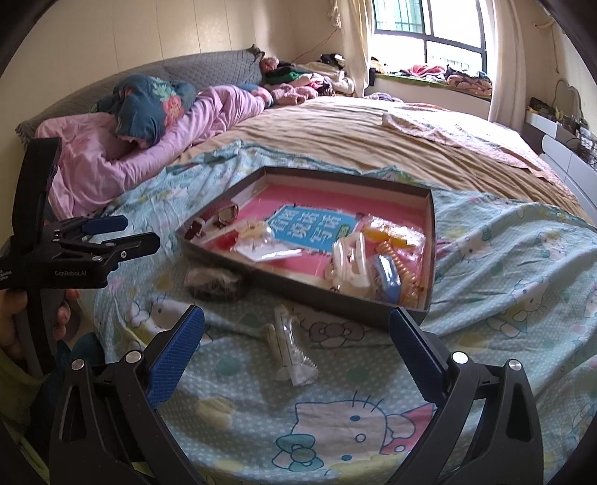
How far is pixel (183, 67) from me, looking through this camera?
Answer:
around 1.142 m
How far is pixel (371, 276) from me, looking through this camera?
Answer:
around 0.200 m
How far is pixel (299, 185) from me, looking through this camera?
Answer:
around 0.399 m
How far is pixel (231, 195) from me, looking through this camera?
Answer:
around 0.359 m
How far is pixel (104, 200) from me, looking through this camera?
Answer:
around 0.446 m
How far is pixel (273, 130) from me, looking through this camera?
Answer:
around 0.795 m
